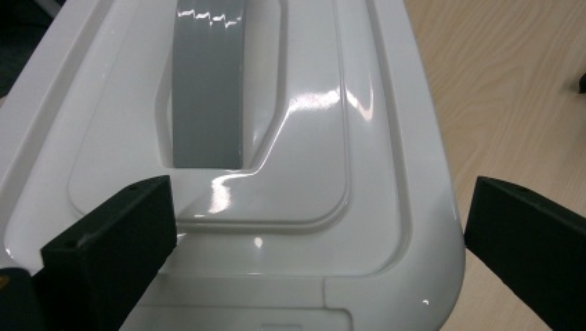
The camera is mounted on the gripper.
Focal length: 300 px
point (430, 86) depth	0.31 m
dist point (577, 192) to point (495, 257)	0.25 m
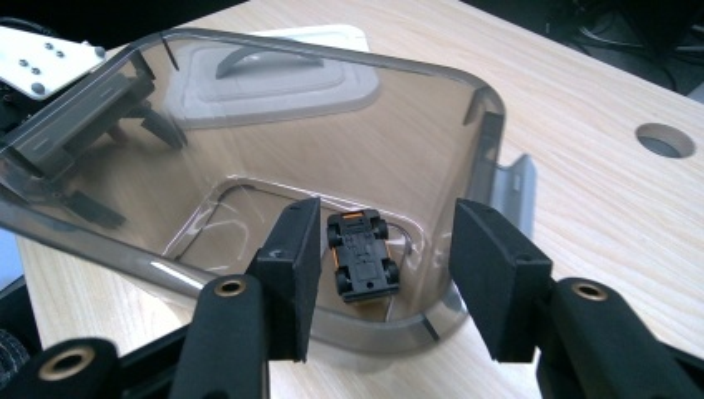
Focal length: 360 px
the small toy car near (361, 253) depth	0.24 m
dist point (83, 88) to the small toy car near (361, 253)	0.20 m
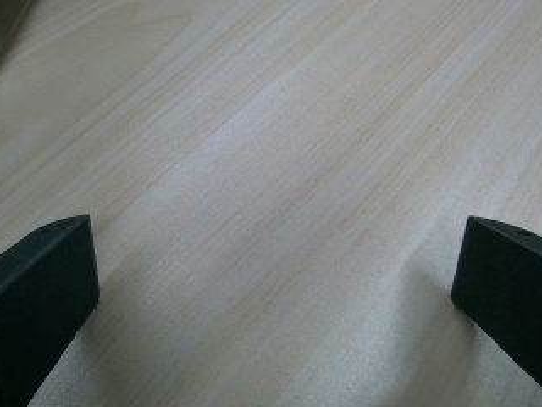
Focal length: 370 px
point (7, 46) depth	0.13 m
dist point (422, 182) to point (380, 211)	0.02 m
